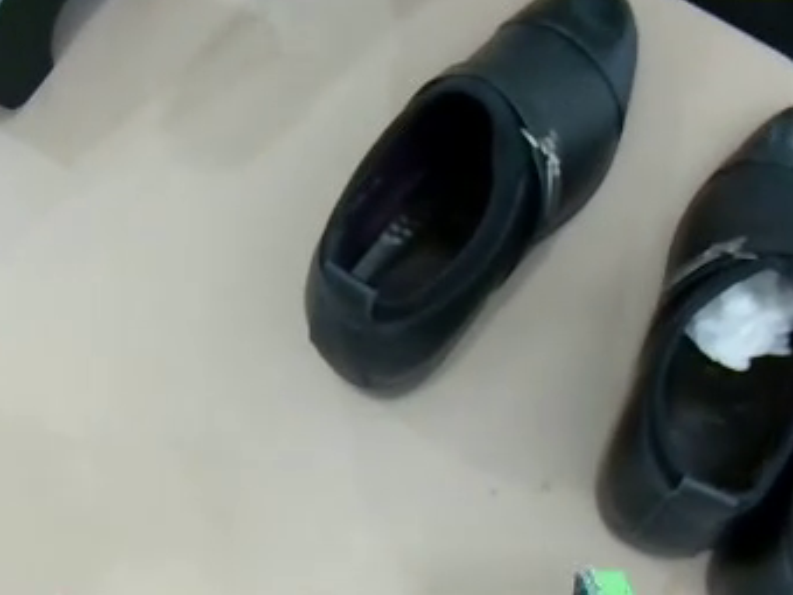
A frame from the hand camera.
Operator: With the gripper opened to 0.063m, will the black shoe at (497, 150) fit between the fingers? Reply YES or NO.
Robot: NO
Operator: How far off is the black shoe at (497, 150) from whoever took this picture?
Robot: 336mm
